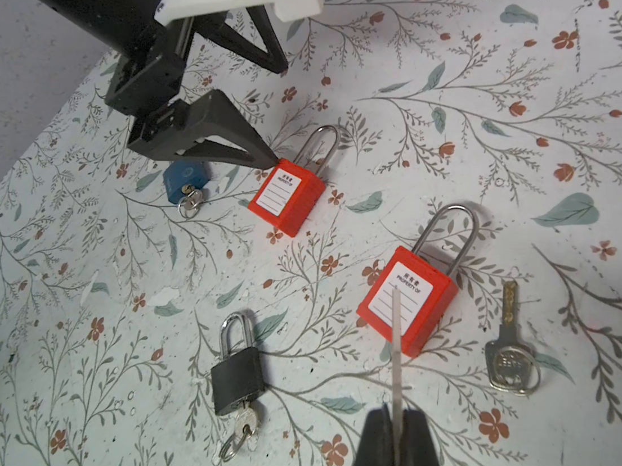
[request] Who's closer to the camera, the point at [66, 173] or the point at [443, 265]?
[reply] Between the point at [66, 173] and the point at [443, 265], the one that comes first in depth is the point at [443, 265].
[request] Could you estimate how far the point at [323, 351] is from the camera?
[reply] The camera sees the point at [323, 351] at a depth of 24.3 centimetres.
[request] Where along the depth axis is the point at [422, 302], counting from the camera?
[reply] The image puts the point at [422, 302] at a depth of 19.7 centimetres.
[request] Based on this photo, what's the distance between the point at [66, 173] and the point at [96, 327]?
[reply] Measured point to point, the point at [66, 173] and the point at [96, 327] are 23.1 centimetres apart.
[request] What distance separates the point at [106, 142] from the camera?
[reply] From the viewpoint of this photo, the point at [106, 142] is 50.4 centimetres away.
